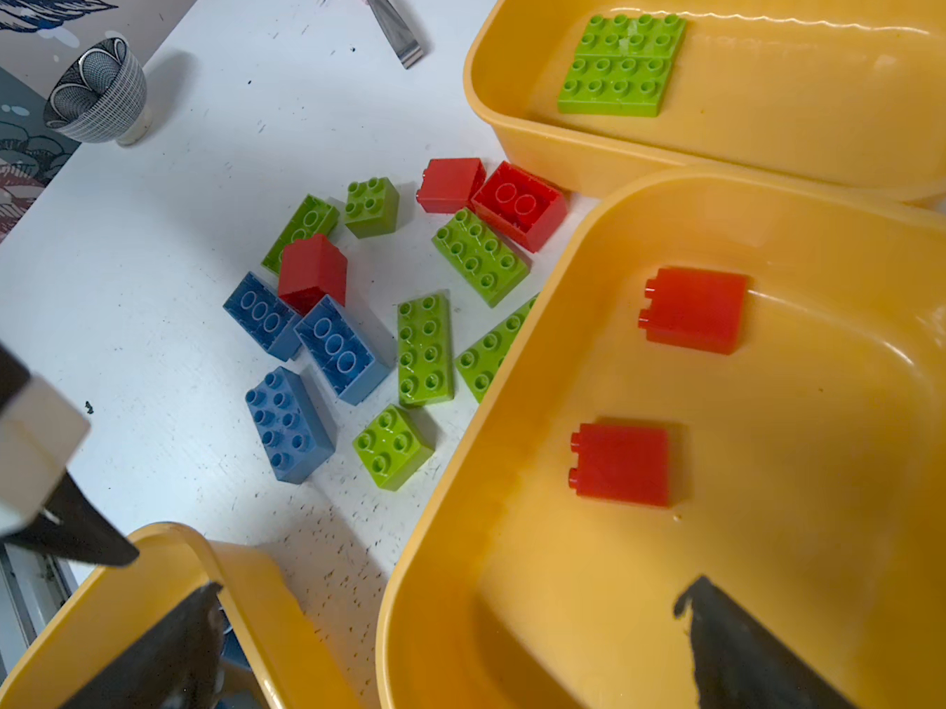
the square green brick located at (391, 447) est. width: 0.036 m.
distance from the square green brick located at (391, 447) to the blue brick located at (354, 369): 0.053 m.
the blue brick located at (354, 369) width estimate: 0.031 m.
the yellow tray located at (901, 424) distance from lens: 0.195 m.
